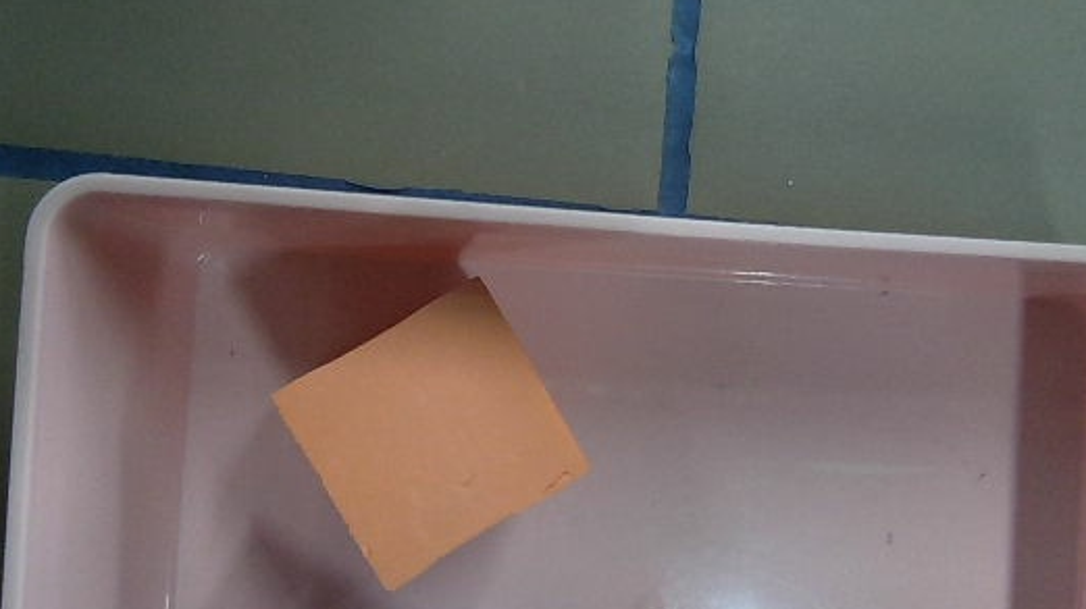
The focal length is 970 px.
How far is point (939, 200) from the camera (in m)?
0.34
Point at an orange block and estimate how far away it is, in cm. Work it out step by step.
Location: (431, 429)
Endpoints: (330, 493), (535, 373)
Size in pixels = √((535 - 330)² + (493 - 373)²) = 238 px
Physical size ≈ 6.2 cm
Distance from the camera = focal length × physical size / size in pixels = 970 × 6.2 / 238 = 25.3 cm
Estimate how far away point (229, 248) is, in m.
0.31
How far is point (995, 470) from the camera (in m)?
0.34
